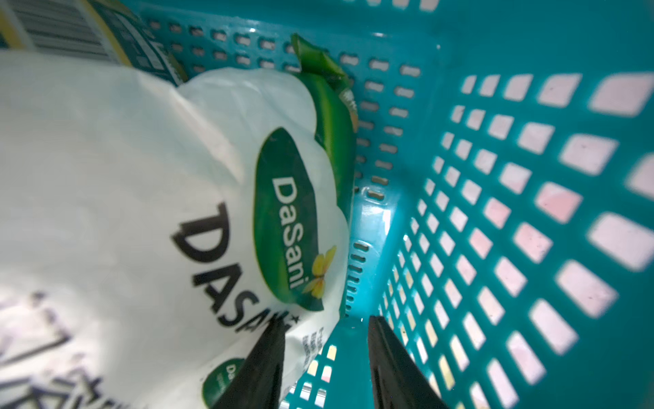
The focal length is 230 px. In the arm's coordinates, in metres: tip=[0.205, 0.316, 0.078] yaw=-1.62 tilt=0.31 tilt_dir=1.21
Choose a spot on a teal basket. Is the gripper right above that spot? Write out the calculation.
Teal basket: pixel (495, 177)
Spot straight below the gripper: (354, 243)
Error right in the image: about 0.050 m
Error up in the image: about 0.063 m
Image right, in the arm's axes = (cos(yaw), sin(yaw)) = (cos(-1.62), sin(-1.62)) = (-0.049, -0.999)
Image up, in the arm's axes = (-sin(yaw), cos(yaw)) = (0.999, -0.049)
Move = error right * image right + error up * image up = 0.050 * (-0.049, -0.999) + 0.063 * (0.999, -0.049) = (0.060, -0.053) m
New position = tip + move = (0.205, 0.316) + (0.060, -0.053) = (0.265, 0.263) m
Length of the move = sqrt(0.060^2 + (-0.053)^2) = 0.080 m
Lined up (within 0.02 m)? 0.080 >= 0.02, so no
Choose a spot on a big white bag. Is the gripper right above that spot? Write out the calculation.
Big white bag: pixel (124, 177)
Spot straight below the gripper: (354, 243)
Error right in the image: about -0.034 m
Error up in the image: about 0.068 m
Image right, in the arm's axes = (cos(yaw), sin(yaw)) = (cos(-1.62), sin(-1.62)) = (-0.049, -0.999)
Image up, in the arm's axes = (-sin(yaw), cos(yaw)) = (0.999, -0.049)
Move = error right * image right + error up * image up = -0.034 * (-0.049, -0.999) + 0.068 * (0.999, -0.049) = (0.070, 0.031) m
New position = tip + move = (0.205, 0.316) + (0.070, 0.031) = (0.275, 0.347) m
Length of the move = sqrt(0.070^2 + 0.031^2) = 0.077 m
Lined up (within 0.02 m)? 0.077 >= 0.02, so no
